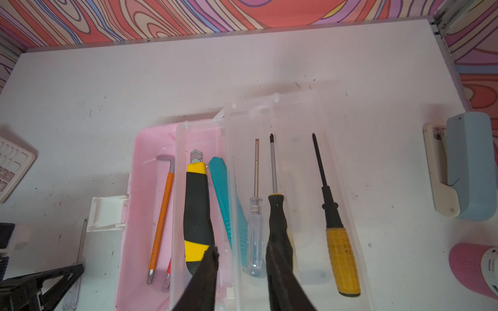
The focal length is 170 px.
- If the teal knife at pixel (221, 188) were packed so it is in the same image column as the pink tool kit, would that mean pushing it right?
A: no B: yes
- A
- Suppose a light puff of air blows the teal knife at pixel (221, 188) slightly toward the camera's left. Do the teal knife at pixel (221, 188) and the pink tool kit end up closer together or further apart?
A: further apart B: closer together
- B
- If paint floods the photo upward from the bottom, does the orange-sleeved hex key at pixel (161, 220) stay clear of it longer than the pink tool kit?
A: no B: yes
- A
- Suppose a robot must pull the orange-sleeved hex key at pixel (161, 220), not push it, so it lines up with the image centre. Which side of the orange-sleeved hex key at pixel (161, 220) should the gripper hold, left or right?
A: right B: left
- A
